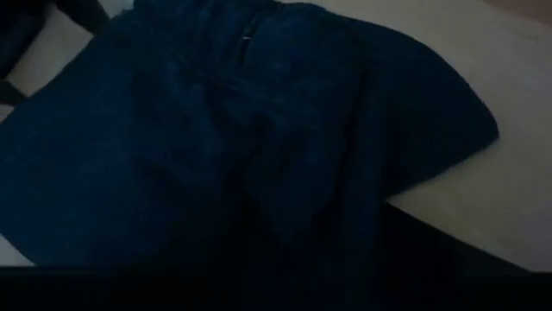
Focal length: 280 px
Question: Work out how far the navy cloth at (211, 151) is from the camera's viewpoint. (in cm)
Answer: about 11 cm

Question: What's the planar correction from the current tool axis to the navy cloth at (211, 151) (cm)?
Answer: 4 cm left / 2 cm up

